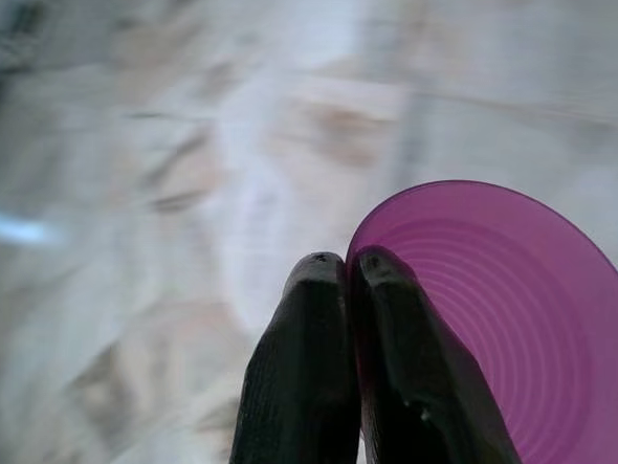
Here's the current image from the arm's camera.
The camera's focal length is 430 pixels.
Operator: the depth at point (516, 391)?
A: 124 mm
B: 57 mm
C: 26 mm
Robot: A: 124 mm
Operator: How much depth separates point (610, 296) from point (512, 13)?
A: 461 mm
B: 713 mm
Robot: B: 713 mm
Operator: Which of these is closer to the viewer: point (393, 138) or point (333, 269)?
A: point (393, 138)
B: point (333, 269)
Robot: B: point (333, 269)
Operator: I'd like the distance from the camera to point (429, 9).
A: 501 mm
B: 925 mm
Robot: B: 925 mm
Operator: Give the depth of point (576, 96) relative to the camera.
A: 762 mm
B: 1766 mm
C: 1160 mm
D: 2689 mm
Robot: A: 762 mm
